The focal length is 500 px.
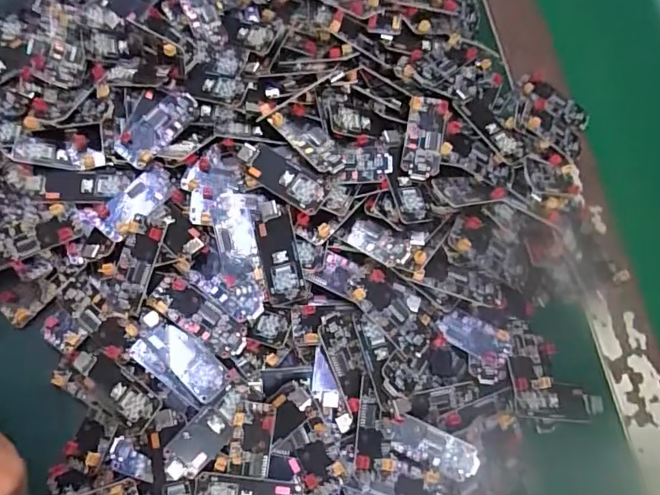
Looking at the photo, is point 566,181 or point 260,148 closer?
point 260,148

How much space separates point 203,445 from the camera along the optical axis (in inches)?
8.97

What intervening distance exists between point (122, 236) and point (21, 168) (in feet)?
0.241

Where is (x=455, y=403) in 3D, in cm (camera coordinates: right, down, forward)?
(6.4, 8.0, 25.6)

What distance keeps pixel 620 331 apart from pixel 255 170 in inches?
8.98

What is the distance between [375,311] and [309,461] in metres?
0.077

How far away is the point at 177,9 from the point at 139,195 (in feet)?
0.407

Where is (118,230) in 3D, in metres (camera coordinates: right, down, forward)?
(-0.105, -0.009, 0.245)

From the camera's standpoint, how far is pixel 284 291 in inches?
9.59

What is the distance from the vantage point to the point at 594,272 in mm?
296

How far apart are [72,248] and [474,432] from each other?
222 millimetres

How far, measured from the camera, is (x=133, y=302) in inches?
9.52

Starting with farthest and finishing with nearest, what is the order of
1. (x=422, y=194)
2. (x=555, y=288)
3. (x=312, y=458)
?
(x=555, y=288)
(x=422, y=194)
(x=312, y=458)

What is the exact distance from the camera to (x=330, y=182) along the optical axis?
25.4 cm

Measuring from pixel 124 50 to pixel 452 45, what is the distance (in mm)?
193

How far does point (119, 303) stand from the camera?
242mm

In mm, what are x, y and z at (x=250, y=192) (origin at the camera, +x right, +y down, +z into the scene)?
(-41, -28, 258)

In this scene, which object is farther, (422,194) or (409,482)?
(422,194)

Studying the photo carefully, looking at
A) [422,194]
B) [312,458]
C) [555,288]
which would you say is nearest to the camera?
[312,458]

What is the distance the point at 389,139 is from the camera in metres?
0.262

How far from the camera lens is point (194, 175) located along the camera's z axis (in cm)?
26.1

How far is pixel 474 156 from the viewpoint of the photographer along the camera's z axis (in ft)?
0.891

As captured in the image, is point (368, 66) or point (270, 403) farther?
point (368, 66)
